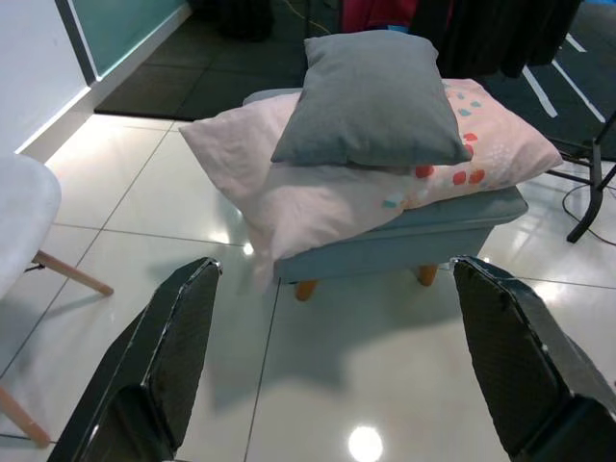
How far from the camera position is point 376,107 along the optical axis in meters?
0.620

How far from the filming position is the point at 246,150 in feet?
2.434

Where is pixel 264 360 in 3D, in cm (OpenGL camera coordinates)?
(-11.9, -32.2, -97.0)

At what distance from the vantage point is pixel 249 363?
964 mm

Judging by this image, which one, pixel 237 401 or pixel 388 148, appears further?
pixel 237 401

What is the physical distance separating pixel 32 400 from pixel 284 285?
0.645 metres

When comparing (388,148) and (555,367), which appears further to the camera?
(388,148)

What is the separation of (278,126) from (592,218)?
1.039 m

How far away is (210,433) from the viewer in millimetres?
855

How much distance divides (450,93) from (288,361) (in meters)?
0.725

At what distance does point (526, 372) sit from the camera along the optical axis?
7.6cm

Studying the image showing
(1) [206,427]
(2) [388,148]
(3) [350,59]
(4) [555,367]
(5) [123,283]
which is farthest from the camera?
(5) [123,283]

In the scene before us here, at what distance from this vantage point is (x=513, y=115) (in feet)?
2.762

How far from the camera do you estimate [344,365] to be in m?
0.970

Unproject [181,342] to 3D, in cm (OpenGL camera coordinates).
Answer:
(-2.8, -2.4, -8.3)

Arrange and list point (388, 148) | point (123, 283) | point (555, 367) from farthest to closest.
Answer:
point (123, 283) → point (388, 148) → point (555, 367)

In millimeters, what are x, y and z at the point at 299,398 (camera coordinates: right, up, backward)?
(-30, -391, -911)

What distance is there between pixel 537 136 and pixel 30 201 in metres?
0.997

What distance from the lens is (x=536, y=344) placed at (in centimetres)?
7.5

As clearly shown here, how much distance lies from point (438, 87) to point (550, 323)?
685 mm

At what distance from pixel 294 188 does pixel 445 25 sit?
651 mm

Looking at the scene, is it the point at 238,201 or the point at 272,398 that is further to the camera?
the point at 272,398

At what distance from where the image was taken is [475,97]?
855 millimetres
